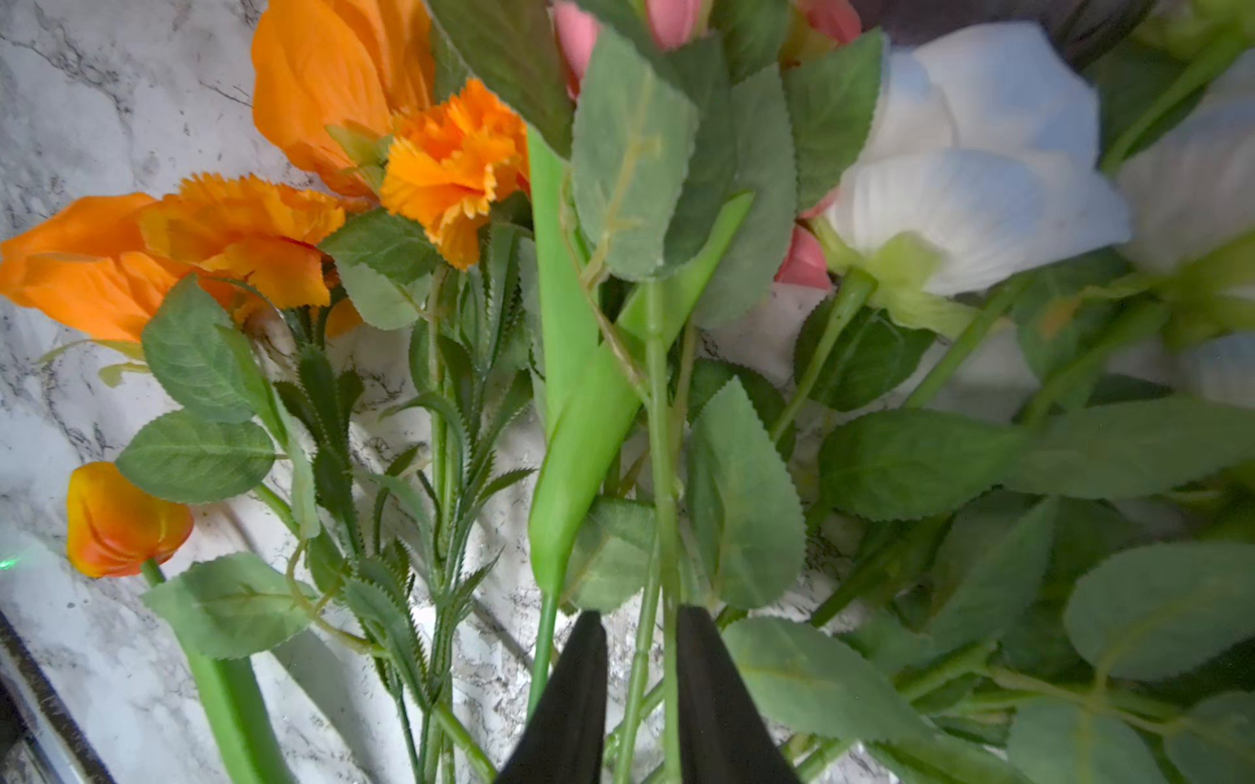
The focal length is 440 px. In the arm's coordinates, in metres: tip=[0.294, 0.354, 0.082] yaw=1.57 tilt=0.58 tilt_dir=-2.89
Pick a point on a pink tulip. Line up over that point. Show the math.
Pink tulip: at (804, 249)
Spot straight below the gripper: (649, 592)
Error right in the image ≈ 0.046 m
Error up in the image ≈ 0.093 m
Image right, in the arm's axes = (cos(yaw), sin(yaw)) = (cos(1.57), sin(1.57)) = (0.001, 1.000)
Image up, in the arm's axes = (-sin(yaw), cos(yaw)) = (-1.000, 0.001)
Move = error right × image right + error up × image up = 0.046 × (0.001, 1.000) + 0.093 × (-1.000, 0.001) = (-0.093, 0.046) m
Goal = tip + move = (0.294, 0.354) + (-0.093, 0.046) = (0.201, 0.400) m
Length of the move = √((-0.093)² + 0.046²) = 0.104 m
Lined up before the move (within 0.02 m)? 0.104 ≥ 0.02, so no
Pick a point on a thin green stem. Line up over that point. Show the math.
Thin green stem: at (856, 289)
Spot straight below the gripper: (649, 592)
Error right in the image ≈ 0.061 m
Error up in the image ≈ 0.082 m
Image right, in the arm's axes = (cos(yaw), sin(yaw)) = (cos(1.57), sin(1.57)) = (0.001, 1.000)
Image up, in the arm's axes = (-sin(yaw), cos(yaw)) = (-1.000, 0.001)
Move = error right × image right + error up × image up = 0.061 × (0.001, 1.000) + 0.082 × (-1.000, 0.001) = (-0.082, 0.061) m
Goal = tip + move = (0.294, 0.354) + (-0.082, 0.061) = (0.212, 0.415) m
Length of the move = √((-0.082)² + 0.061²) = 0.102 m
Lined up before the move (within 0.02 m)? 0.102 ≥ 0.02, so no
